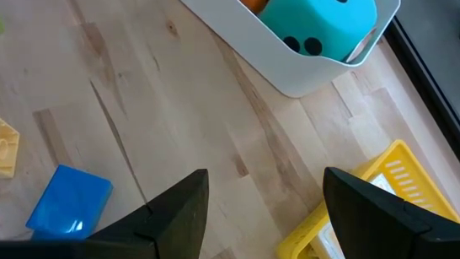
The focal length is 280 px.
jaw tip to the blue block at <65, 217> distance: 13.0 centimetres
remaining stroke from the fingertips to the small yellow basket at <396, 164>: 13.3 centimetres
the small yellow basket at <396, 164> lateral offset from jaws: 12.8 centimetres right
